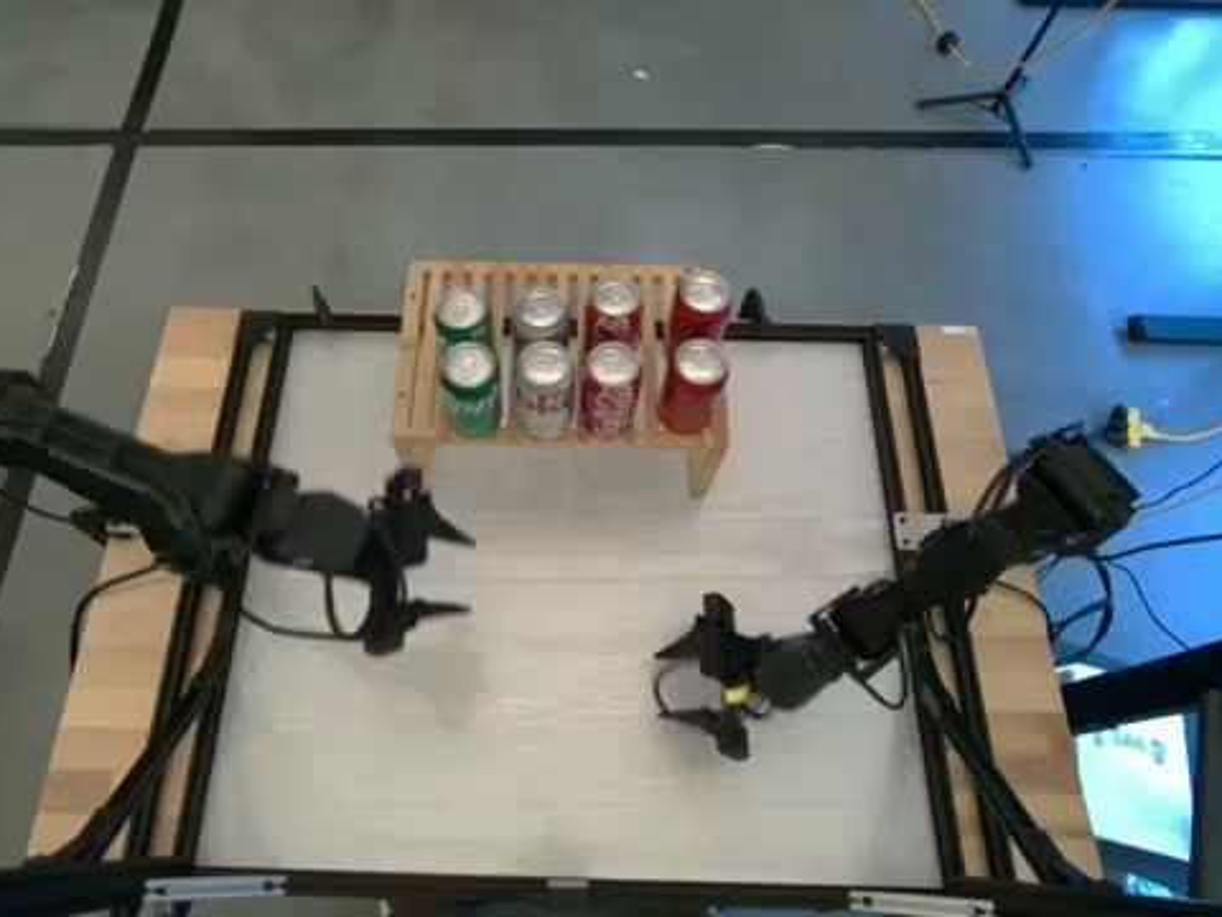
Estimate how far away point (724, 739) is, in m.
0.850
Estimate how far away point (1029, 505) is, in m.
0.733
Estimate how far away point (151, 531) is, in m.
0.881
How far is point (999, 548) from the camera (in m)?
0.689
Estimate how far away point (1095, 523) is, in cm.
66.5
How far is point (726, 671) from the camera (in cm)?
83.6
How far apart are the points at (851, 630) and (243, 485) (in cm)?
60.8
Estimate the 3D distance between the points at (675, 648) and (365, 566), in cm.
40.3
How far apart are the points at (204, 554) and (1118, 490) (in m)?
0.897
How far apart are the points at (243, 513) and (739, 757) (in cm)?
56.0
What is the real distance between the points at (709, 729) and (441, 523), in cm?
36.4
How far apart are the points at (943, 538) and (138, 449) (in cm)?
82.2
